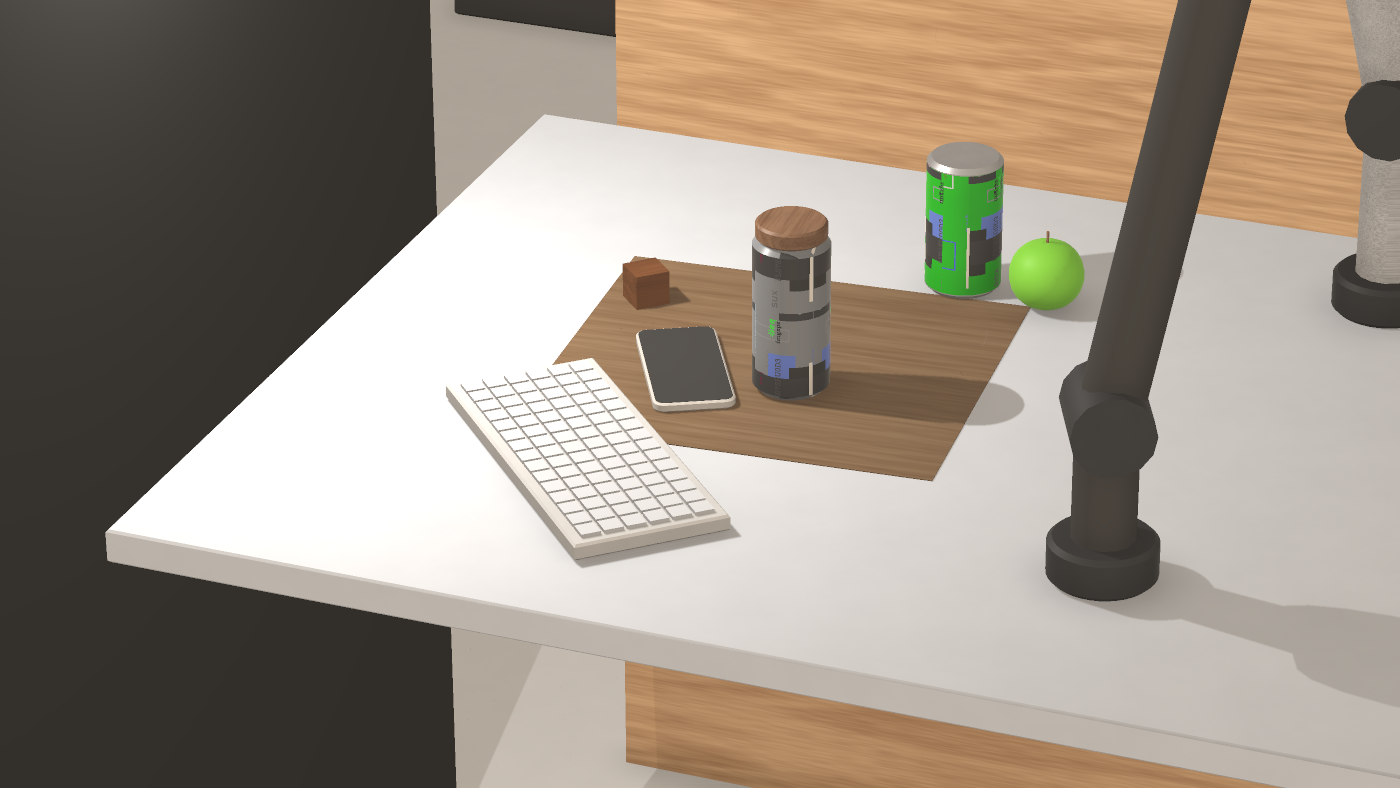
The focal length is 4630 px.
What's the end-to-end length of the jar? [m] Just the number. 0.16
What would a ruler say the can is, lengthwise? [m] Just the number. 0.13
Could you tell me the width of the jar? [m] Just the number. 0.06
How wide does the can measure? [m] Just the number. 0.06
